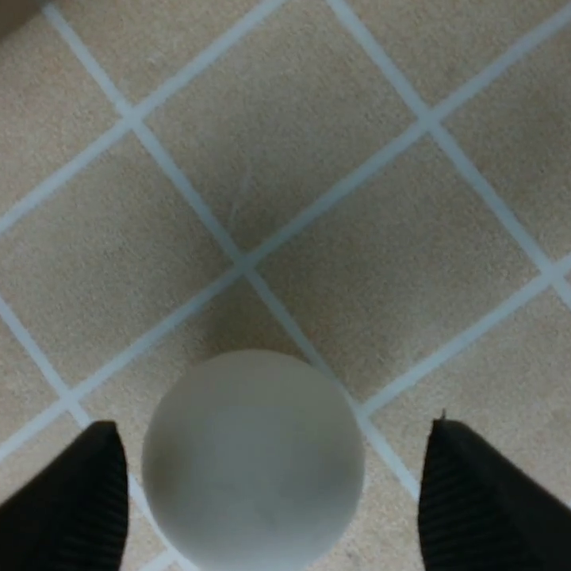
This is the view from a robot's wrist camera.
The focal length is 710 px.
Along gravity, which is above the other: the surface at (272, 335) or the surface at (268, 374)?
surface at (268, 374)
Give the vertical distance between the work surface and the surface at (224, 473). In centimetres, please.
3.7
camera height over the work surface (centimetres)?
14.8
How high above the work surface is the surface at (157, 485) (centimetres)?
3.2
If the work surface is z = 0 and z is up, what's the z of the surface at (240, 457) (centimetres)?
3.8
